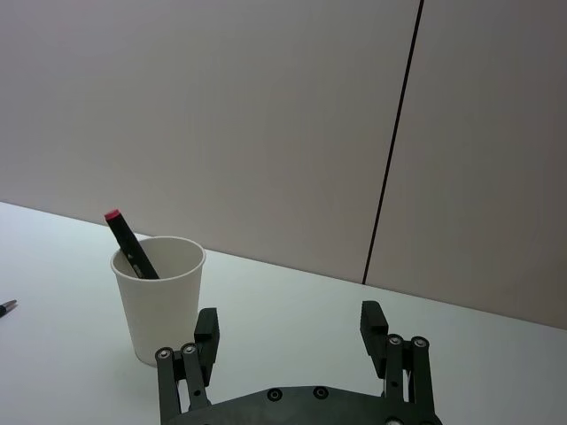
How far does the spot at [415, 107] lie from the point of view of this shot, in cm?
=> 41.8cm
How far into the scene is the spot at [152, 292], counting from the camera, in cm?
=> 30.3cm
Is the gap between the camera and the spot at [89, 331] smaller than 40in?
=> yes
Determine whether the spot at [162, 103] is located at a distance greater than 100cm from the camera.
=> no
